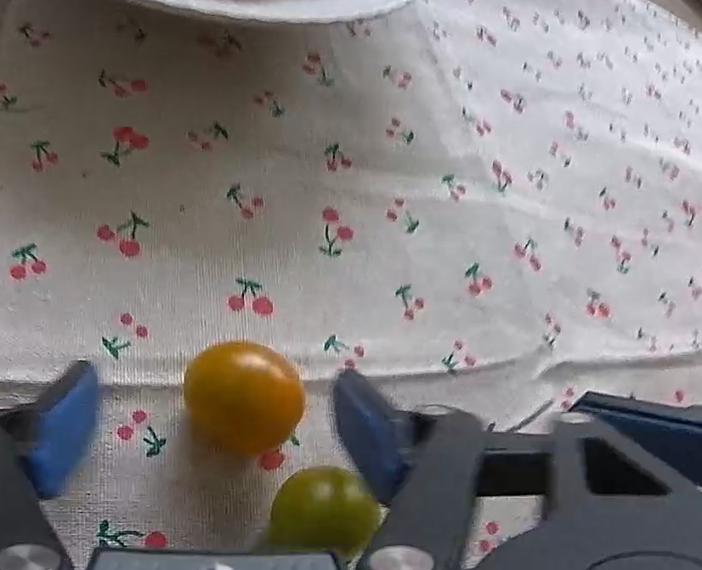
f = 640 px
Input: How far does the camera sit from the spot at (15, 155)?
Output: 17.9 cm
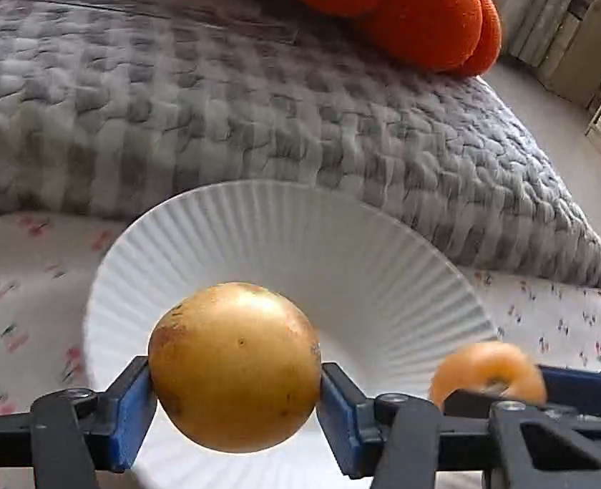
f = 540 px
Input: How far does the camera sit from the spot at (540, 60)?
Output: 215.4 cm
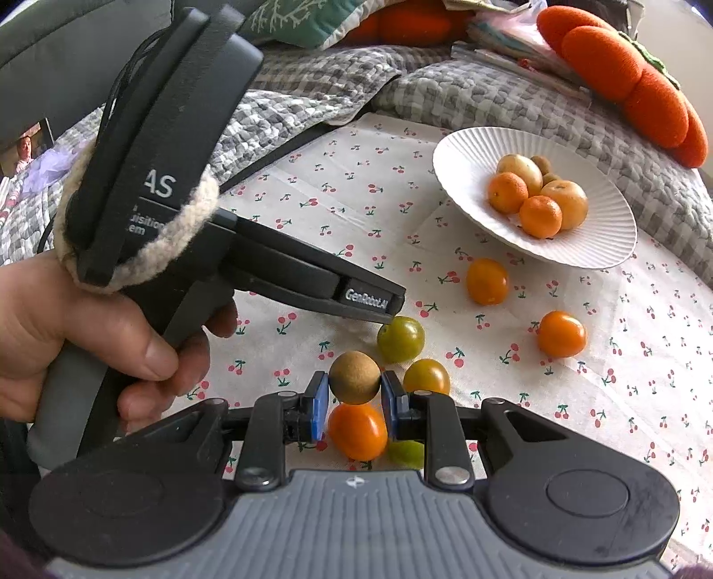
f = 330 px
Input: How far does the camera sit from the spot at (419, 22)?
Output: 43.5 cm
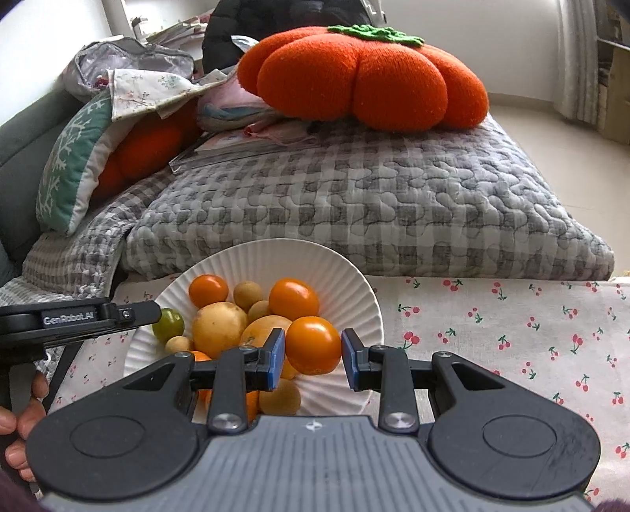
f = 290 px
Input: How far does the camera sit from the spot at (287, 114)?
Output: 32.2 cm
